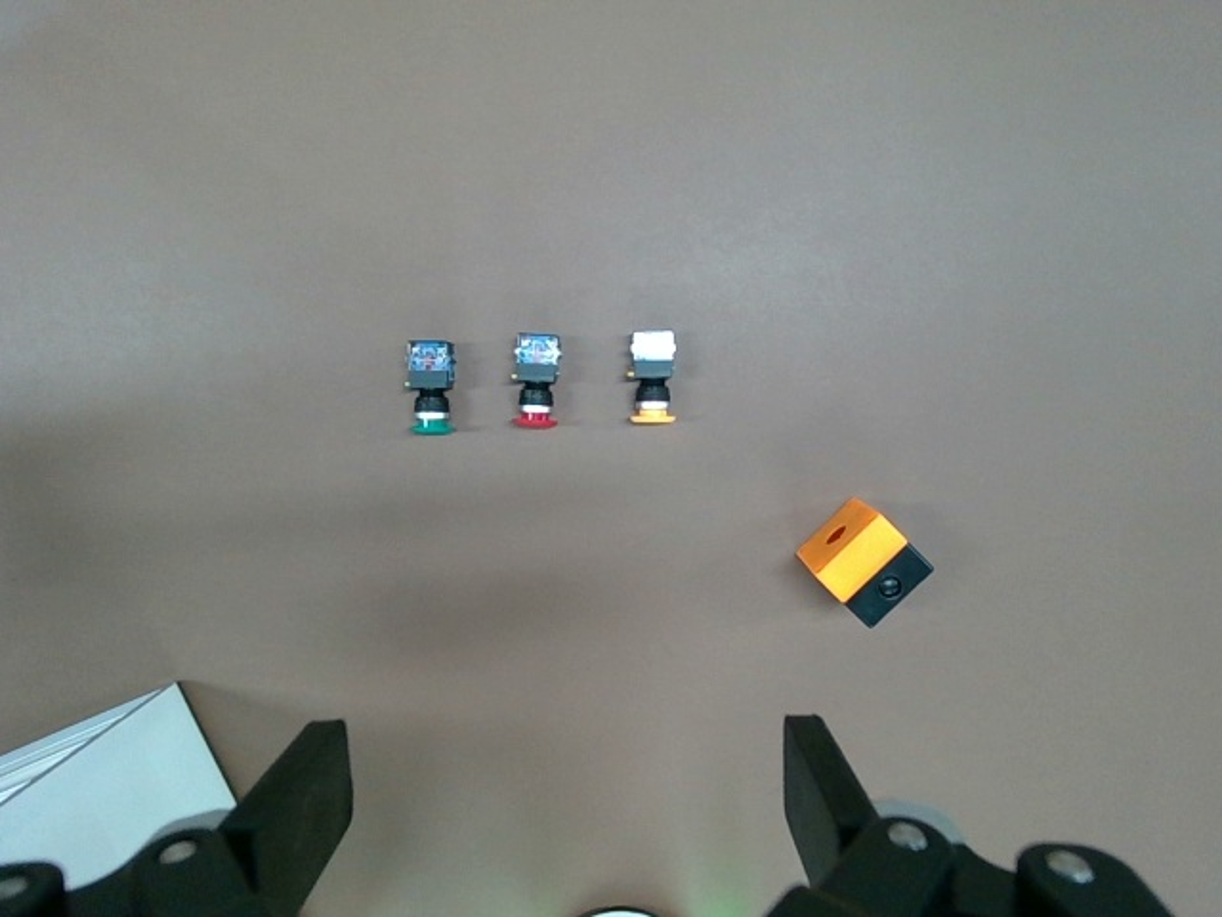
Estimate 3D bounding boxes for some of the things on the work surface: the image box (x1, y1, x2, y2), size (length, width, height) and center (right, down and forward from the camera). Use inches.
1. orange and black block: [796, 499, 934, 627]; [2.9, 2.9, 3.1]; [8.2, 3.2, 24.6] in
2. small toy robot figure: [512, 332, 561, 430]; [3.0, 1.4, 1.1]; [-2.4, -2.6, 25.0] in
3. small toy robot figure: [405, 340, 456, 436]; [3.0, 1.5, 1.1]; [-6.0, -2.4, 25.1] in

